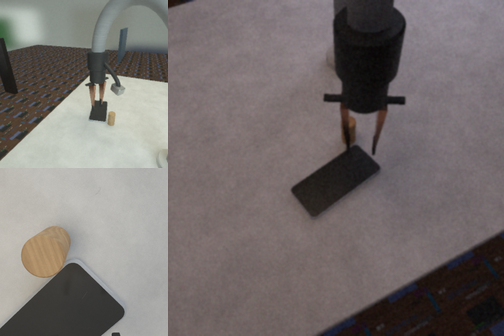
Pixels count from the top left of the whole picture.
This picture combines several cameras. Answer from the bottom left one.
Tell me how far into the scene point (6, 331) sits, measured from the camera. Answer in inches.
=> 7 in
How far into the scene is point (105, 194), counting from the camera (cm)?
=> 16 cm
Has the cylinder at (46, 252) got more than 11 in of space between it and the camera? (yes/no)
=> no
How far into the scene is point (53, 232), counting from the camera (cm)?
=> 13 cm
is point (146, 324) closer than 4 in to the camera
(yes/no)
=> no
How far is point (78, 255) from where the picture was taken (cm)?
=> 18 cm
